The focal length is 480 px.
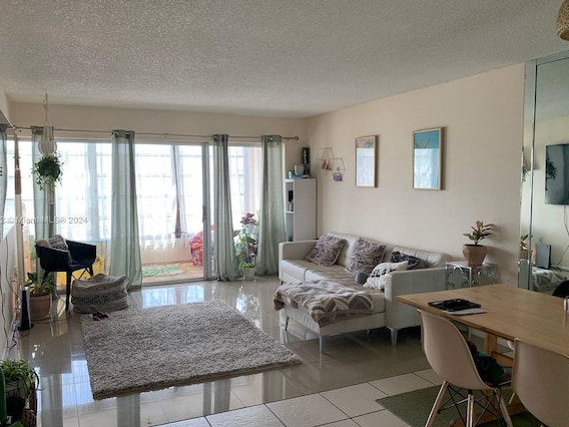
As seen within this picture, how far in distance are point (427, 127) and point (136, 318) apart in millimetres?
3801

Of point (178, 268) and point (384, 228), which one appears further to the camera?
point (178, 268)

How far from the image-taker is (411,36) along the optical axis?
3.36 m

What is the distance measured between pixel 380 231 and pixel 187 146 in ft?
10.8

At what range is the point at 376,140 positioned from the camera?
6050 millimetres

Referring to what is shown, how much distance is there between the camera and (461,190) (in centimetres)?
478

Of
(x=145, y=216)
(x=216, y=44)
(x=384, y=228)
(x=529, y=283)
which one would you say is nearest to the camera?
(x=216, y=44)

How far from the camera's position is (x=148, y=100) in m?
5.89

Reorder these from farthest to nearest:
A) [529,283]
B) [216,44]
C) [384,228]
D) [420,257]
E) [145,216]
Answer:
[145,216] → [384,228] → [420,257] → [529,283] → [216,44]

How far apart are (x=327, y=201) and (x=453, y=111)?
2.84 m

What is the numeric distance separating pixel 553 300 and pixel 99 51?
12.0 ft

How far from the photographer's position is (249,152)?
829 centimetres

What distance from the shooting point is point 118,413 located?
3.16 meters

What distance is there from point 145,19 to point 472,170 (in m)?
3.25

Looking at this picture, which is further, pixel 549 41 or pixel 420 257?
pixel 420 257

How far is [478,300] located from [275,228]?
480 centimetres

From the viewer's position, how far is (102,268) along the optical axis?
23.1 ft

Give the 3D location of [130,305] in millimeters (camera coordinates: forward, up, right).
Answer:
(5870, -1133, -1900)

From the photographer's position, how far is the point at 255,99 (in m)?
5.90

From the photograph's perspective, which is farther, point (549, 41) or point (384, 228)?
point (384, 228)

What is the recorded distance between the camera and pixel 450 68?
4329 mm

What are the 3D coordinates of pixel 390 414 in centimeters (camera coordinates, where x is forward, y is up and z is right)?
(312, -132, 69)

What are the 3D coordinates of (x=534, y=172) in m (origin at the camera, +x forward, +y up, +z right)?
(4.09, 0.34, 2.13)
